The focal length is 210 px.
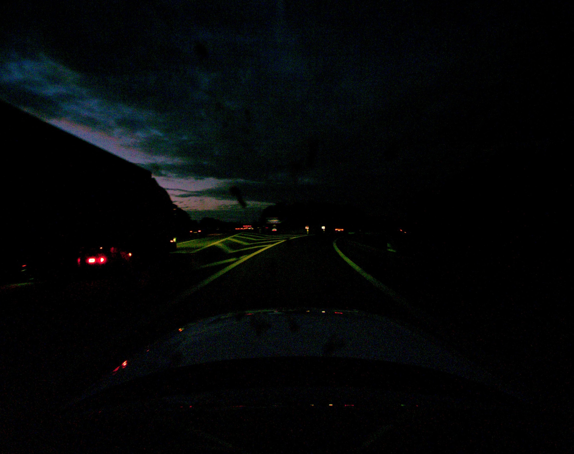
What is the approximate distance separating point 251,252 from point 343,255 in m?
4.94

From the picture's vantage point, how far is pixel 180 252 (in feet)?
43.1

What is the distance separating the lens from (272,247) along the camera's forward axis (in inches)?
577

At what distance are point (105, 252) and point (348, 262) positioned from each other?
8751 millimetres

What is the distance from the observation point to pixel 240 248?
544 inches

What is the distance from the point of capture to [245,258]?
382 inches

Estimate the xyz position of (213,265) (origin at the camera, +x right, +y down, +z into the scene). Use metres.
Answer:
(-3.01, 1.50, 8.34)

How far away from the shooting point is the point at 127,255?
26.4ft

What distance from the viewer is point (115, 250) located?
7.51m

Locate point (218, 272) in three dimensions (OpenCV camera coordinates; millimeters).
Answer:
(-2358, 1490, 6997)

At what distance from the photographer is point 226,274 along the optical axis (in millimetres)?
6706

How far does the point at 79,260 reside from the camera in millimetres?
5798

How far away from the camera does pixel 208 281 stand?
5806 millimetres

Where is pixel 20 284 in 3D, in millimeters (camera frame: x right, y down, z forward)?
(-6437, 1389, 5112)
